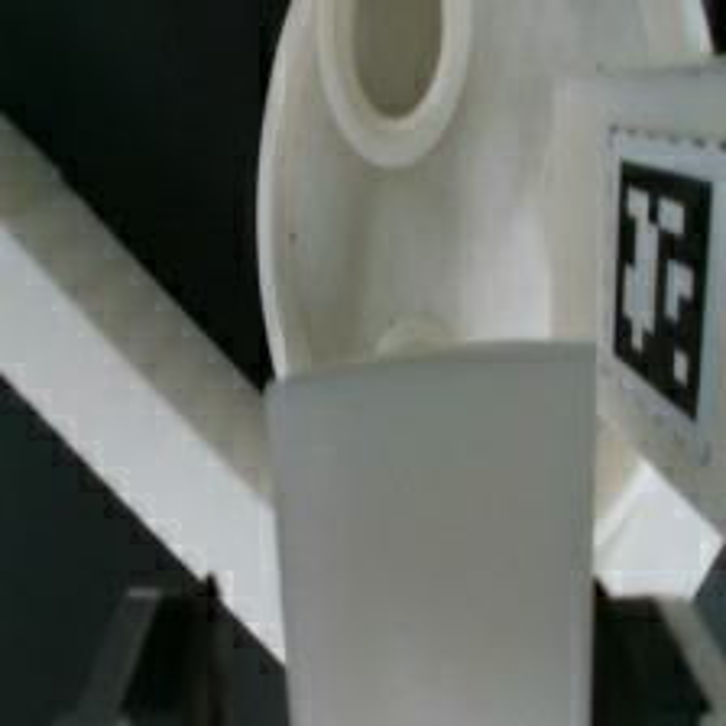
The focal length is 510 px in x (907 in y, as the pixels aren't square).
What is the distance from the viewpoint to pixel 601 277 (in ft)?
0.320

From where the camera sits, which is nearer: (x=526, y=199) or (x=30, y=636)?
(x=526, y=199)

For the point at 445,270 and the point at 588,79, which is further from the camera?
the point at 445,270

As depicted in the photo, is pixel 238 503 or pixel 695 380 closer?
pixel 695 380

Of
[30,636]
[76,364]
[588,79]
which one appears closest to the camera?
[588,79]

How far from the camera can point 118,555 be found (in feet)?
0.555

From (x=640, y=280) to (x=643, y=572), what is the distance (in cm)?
5.8

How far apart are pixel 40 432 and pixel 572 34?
168mm

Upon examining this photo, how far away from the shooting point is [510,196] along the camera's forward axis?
133 millimetres

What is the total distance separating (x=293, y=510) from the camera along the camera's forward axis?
0.057m

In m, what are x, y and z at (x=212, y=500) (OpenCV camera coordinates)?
(-0.039, 0.020, 0.129)

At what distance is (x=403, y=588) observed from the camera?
0.188 ft

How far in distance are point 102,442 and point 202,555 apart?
0.096 feet

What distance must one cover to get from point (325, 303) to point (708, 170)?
0.293 ft

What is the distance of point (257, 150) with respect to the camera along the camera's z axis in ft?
0.472

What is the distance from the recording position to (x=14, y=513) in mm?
169

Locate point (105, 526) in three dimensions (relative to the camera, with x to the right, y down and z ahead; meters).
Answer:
(-0.086, 0.031, 0.167)

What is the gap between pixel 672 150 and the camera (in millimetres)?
78

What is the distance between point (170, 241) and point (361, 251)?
57 mm

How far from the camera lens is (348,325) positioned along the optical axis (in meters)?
0.140

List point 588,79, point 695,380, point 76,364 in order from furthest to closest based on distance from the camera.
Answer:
1. point 76,364
2. point 588,79
3. point 695,380

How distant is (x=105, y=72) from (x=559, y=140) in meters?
0.120

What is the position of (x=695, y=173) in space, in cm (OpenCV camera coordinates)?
(4.7, -1.5, 7.3)
